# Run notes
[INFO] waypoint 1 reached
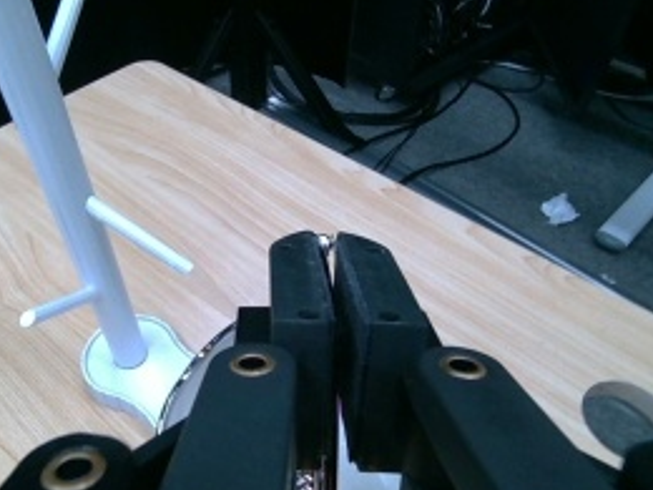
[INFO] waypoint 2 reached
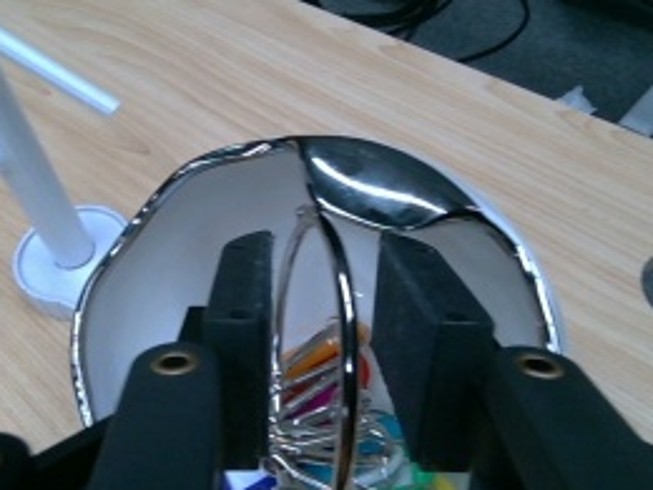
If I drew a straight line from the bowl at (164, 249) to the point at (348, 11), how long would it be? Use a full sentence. distance from the bowl at (164, 249) to the point at (348, 11) is roughly 60.3 in
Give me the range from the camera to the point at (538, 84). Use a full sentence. The point at (538, 84) appears at a camera distance of 54.4 in.
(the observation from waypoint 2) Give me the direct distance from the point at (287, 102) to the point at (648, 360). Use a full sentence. Between the point at (287, 102) and the point at (648, 360), the distance is 9.2 in.
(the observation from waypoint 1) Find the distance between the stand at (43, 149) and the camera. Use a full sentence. The stand at (43, 149) has a depth from the camera of 8.1 in.
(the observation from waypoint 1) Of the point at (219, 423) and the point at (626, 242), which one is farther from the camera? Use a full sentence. As for the point at (626, 242) and the point at (219, 423), the farther away is the point at (626, 242).
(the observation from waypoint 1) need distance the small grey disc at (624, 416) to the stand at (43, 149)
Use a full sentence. Going straight from the small grey disc at (624, 416) to the stand at (43, 149) covers 13.6 in.
